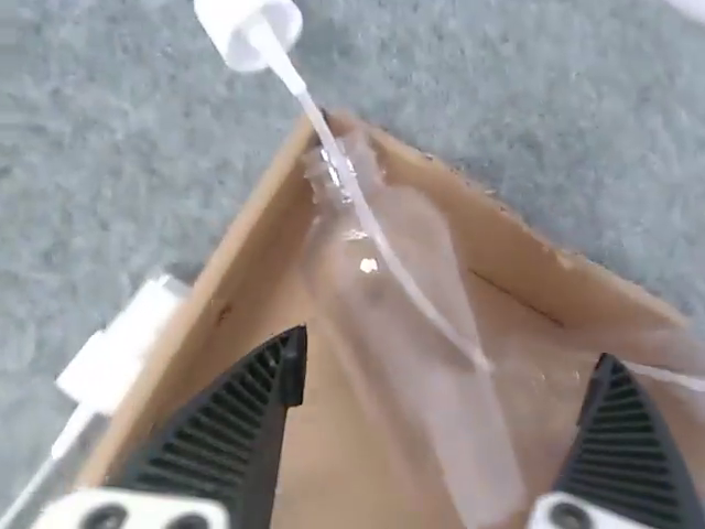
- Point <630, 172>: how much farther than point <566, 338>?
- 30mm.
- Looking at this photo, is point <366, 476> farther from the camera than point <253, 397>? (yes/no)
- Yes
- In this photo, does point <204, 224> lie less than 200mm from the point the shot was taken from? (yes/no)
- Yes
